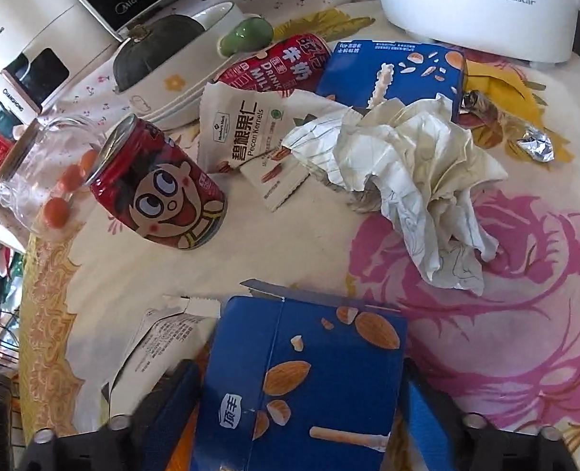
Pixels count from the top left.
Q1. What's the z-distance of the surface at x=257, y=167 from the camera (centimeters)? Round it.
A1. Around 19 centimeters.

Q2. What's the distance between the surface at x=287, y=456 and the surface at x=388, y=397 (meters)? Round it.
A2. It comes to 0.04 meters.

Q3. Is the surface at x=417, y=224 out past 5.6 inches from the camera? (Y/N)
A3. N

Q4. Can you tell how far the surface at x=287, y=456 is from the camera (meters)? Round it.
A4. Somewhere near 0.08 meters.

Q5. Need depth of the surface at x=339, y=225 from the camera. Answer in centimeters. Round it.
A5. Maybe 15 centimeters.

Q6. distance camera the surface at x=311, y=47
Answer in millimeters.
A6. Maybe 180 millimeters.

